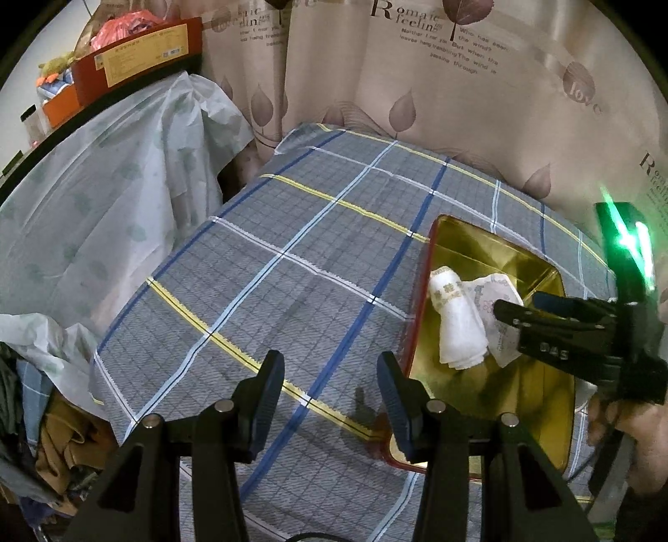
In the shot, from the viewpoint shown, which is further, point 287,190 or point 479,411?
point 287,190

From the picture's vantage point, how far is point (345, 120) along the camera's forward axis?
45.6 cm

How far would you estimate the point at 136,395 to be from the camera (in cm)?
16.5

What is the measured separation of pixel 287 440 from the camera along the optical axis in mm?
163

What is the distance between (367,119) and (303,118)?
129mm

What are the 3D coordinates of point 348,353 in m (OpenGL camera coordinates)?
(0.016, -0.055, -0.205)

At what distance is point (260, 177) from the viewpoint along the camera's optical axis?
13.38 inches

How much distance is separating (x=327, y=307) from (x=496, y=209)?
318mm

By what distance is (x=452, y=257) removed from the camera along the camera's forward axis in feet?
0.877

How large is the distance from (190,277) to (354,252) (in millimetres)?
174

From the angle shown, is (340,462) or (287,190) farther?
(287,190)

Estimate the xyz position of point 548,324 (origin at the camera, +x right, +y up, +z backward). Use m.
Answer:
(0.151, -0.026, -0.127)

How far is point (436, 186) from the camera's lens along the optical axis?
1.139ft

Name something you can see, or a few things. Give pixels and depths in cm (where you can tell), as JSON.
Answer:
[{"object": "beige curtain", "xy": [417, 104], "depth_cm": 35.6}, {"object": "rolled white towel", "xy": [457, 329], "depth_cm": 17.4}, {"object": "gold tin tray", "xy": [538, 395]}, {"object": "white flower-printed tissue pack", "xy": [488, 292], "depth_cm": 22.9}]

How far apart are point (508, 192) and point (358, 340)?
0.394 m

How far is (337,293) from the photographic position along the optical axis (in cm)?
23.7

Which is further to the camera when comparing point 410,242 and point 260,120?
point 260,120

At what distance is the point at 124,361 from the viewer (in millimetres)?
181
